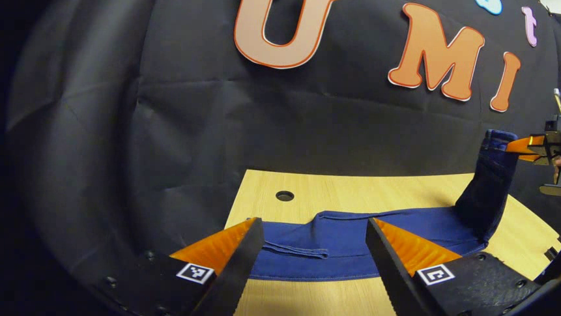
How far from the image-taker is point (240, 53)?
550 millimetres

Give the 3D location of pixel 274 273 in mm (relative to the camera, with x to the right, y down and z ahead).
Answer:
(-23, 265, 362)

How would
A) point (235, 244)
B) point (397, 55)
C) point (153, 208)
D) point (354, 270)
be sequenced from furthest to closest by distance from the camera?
1. point (153, 208)
2. point (397, 55)
3. point (354, 270)
4. point (235, 244)

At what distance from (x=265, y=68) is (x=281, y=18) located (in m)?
0.18

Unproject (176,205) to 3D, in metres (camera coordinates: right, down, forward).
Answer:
(-0.378, 0.202, 0.674)

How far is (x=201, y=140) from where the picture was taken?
674 millimetres

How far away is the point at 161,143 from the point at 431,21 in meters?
0.97

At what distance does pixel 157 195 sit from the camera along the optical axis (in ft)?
2.04

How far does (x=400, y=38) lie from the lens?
44.2 centimetres

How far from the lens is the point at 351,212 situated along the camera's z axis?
555 mm

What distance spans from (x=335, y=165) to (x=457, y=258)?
0.68 m

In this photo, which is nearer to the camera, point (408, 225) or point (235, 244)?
point (235, 244)

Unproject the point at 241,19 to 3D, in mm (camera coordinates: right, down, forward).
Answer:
(-140, -459, 487)

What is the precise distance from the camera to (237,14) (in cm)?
48.6

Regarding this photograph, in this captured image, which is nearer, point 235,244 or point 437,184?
point 235,244

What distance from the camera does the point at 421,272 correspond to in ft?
0.21

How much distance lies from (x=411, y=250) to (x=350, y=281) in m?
0.34

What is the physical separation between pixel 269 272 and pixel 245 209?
0.786 feet

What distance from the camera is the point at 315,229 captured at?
0.49m

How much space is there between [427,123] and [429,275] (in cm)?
73.8

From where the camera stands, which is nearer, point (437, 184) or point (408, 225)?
point (408, 225)

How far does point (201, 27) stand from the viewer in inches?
19.19

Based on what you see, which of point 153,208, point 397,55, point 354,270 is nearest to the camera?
point 354,270
